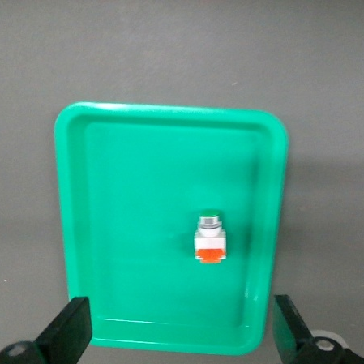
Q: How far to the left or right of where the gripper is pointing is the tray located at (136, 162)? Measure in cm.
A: 7.2 cm to the left
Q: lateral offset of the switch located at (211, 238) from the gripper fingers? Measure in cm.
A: 2.0 cm to the right
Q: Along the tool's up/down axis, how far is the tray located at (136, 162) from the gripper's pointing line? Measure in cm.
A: 8.6 cm up
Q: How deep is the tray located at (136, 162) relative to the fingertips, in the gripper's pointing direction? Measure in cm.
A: Roughly 23.1 cm
